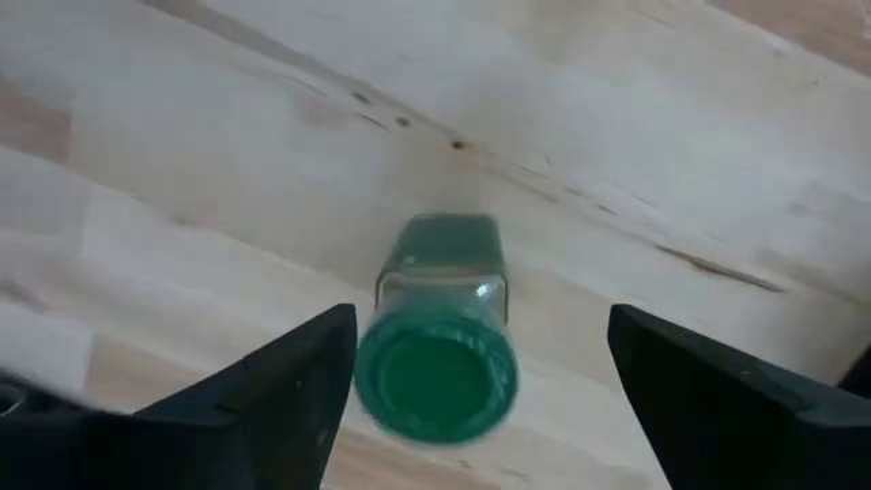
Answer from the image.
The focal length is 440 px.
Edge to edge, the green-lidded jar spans 36 millimetres.
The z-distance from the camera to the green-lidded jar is 114 millimetres.
